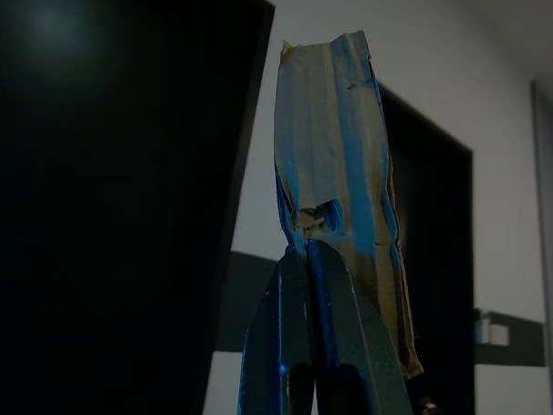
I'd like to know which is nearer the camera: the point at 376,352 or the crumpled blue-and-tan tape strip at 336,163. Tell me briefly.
The point at 376,352 sits closer.

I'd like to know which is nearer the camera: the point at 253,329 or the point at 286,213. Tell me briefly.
The point at 253,329 sits closer.

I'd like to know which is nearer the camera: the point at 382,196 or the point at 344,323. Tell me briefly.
The point at 344,323 sits closer.

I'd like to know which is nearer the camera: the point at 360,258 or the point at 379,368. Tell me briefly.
The point at 379,368 sits closer.

